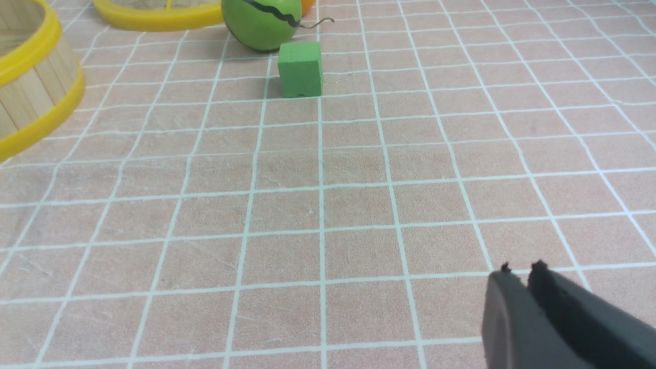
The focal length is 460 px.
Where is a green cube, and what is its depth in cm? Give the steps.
Pixel: (300, 69)
Edge pixels: (298, 42), (301, 97)
Size in the image = sqrt((301 - 298)^2 + (97 - 42)^2) = 55 px
True size: about 4.5 cm
Depth = focal length * true size / size in the image = 460 * 4.5 / 55 = 37.6 cm
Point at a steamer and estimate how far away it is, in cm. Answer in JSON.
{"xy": [35, 98], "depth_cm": 36.5}
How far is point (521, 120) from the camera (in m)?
0.365
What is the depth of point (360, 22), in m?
0.507
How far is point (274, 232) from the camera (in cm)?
29.2
